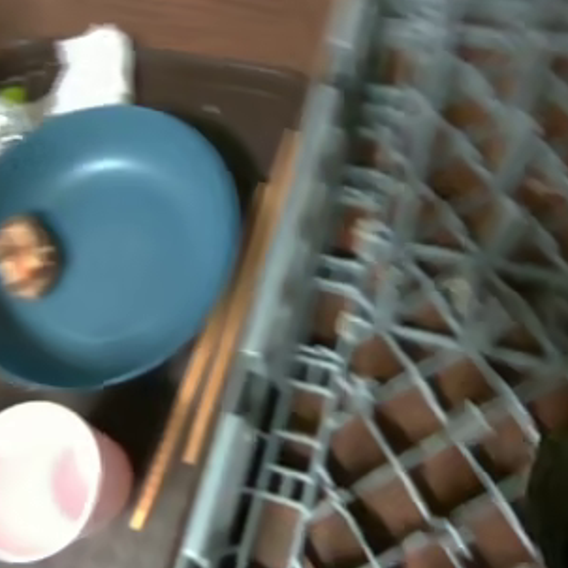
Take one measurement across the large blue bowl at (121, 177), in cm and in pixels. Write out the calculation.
Physical size ≈ 19.6 cm
Edges: (72, 388), (119, 106)
Size in pixels = √((119 − 72)² + (388 − 106)²) = 286 px
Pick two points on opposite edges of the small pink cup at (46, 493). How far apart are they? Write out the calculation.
Physical size ≈ 7.7 cm
Edges: (2, 413), (73, 541)
Size in pixels = √((73 − 2)² + (541 − 413)²) = 146 px
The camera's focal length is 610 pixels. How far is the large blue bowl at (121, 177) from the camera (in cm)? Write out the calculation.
Depth = focal length × physical size / size in pixels = 610 × 19.6 / 286 = 41.8 cm
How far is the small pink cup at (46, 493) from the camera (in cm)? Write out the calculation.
Depth = focal length × physical size / size in pixels = 610 × 7.7 / 146 = 32.2 cm
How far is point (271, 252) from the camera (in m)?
0.316
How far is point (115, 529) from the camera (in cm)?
37.5
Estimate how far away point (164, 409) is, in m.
0.395
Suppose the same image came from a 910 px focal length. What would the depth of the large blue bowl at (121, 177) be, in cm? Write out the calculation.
Depth = focal length × physical size / size in pixels = 910 × 19.6 / 286 = 62.4 cm
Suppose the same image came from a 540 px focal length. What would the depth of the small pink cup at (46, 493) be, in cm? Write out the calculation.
Depth = focal length × physical size / size in pixels = 540 × 7.7 / 146 = 28.5 cm
